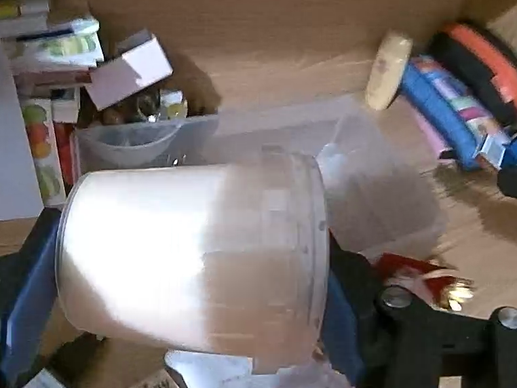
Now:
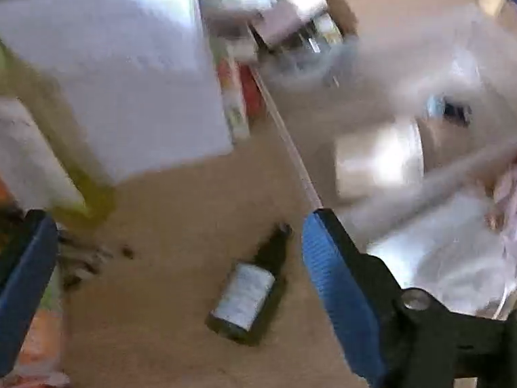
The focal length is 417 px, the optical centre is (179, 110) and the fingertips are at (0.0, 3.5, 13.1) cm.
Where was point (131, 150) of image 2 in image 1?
out of view
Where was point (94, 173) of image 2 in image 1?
out of view
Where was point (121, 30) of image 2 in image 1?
out of view
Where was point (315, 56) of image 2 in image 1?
[151, 129]
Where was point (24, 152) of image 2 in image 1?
out of view
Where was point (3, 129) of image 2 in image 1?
out of view
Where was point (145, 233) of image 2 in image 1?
out of view
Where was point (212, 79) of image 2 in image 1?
[21, 136]
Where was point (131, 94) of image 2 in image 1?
out of view
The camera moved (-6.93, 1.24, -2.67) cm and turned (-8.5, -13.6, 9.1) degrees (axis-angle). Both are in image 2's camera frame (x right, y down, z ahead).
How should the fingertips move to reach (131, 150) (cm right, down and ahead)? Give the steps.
In image 1: out of view, so can't triangulate
Estimated depth: about 37.5 cm
Right of the camera = (x - centre x) * depth / focal length = (131 - 179) * 37.5 / 417 = -4.3 cm
Down from the camera = (y - centre y) * depth / focal length = (150 - 110) * 37.5 / 417 = 3.6 cm
From the fingertips = (right, down, depth) - fingertips = (-4.3, 3.6, 37.5) - (0.0, 3.5, 13.1) = (-4.3, 0.1, 24.4) cm
Would closing now pinch that exact spot? no
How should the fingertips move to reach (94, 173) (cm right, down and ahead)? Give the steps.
In image 1: out of view, so can't triangulate
Estimated depth: about 36.5 cm
Right of the camera: about -7.6 cm
Down from the camera: about 5.7 cm
From the fingertips = (right, down, depth) - fingertips = (-7.6, 5.7, 36.5) - (0.0, 3.5, 13.1) = (-7.6, 2.2, 23.4) cm
Would closing now pinch that exact spot? no
